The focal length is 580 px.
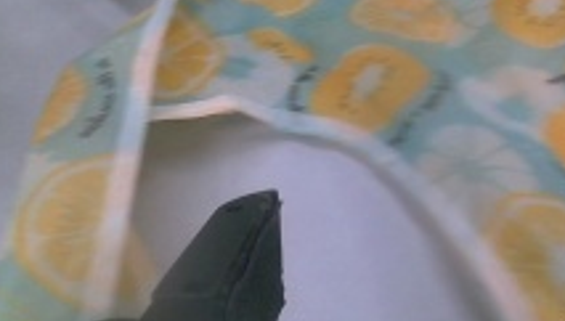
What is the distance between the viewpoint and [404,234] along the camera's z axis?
183 mm

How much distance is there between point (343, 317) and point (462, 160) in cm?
6.0

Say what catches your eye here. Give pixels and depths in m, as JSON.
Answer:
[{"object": "white-edged handle", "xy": [441, 224], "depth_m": 0.170}]

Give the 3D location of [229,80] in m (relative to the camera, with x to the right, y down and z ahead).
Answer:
(-0.020, -0.031, 0.236)

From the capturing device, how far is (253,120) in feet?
0.771

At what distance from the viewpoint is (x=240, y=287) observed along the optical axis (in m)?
0.076

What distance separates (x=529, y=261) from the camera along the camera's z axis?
14.4cm

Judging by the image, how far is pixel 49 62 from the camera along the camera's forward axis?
0.293 metres

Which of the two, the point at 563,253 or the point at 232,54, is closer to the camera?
the point at 563,253

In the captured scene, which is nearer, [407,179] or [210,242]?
[210,242]

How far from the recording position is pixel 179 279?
0.249 feet

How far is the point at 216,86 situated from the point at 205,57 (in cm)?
1.7

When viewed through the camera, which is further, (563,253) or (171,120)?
(171,120)

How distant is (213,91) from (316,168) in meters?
0.053

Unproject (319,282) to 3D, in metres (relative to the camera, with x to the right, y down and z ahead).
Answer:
(0.012, 0.038, 0.180)

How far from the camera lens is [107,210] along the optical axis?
0.583 feet

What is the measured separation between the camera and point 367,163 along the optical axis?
20.4 cm
